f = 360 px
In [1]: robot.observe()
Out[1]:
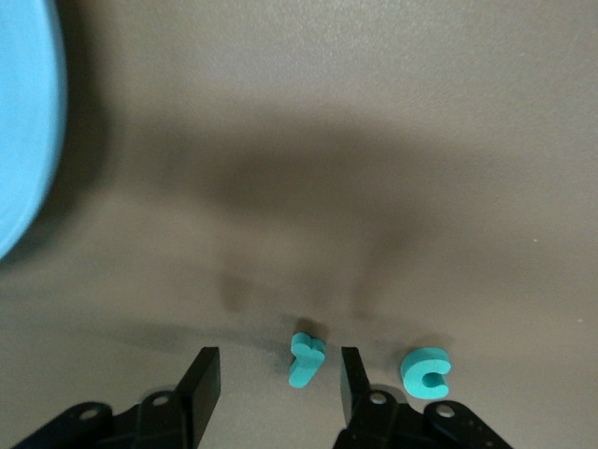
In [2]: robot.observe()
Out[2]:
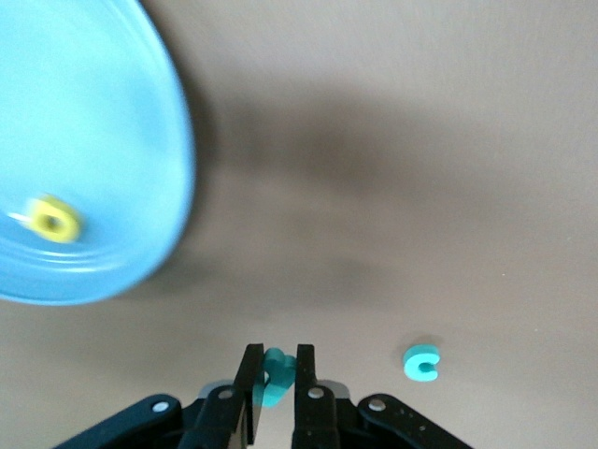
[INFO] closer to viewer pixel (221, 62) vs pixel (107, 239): pixel (221, 62)
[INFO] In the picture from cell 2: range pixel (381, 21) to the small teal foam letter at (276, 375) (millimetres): 154
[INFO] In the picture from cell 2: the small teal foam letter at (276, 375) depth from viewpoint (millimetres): 147
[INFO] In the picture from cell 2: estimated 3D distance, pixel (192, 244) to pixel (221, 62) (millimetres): 99
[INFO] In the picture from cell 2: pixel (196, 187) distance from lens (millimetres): 192
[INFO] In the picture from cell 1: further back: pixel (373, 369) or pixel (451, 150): pixel (373, 369)
